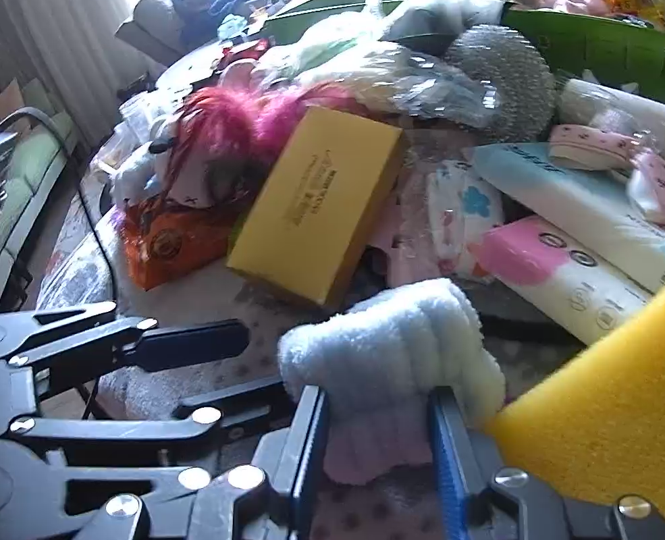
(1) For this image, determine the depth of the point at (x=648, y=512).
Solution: 2.0 in.
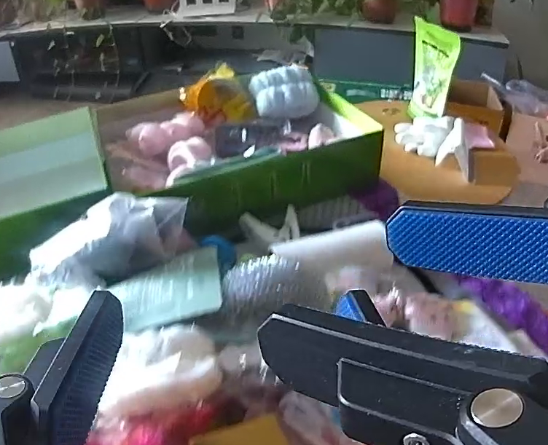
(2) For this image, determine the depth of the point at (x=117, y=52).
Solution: 65.1 in.
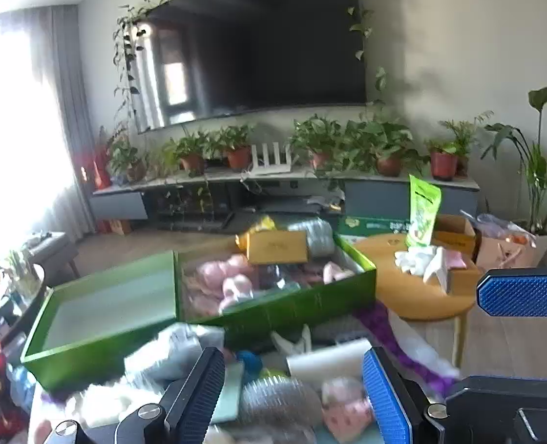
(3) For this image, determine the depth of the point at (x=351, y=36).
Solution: 51.7 in.
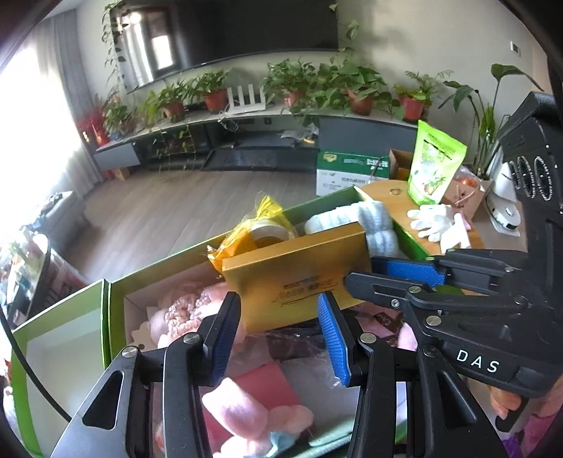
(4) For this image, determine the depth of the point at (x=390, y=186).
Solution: 20.2 in.
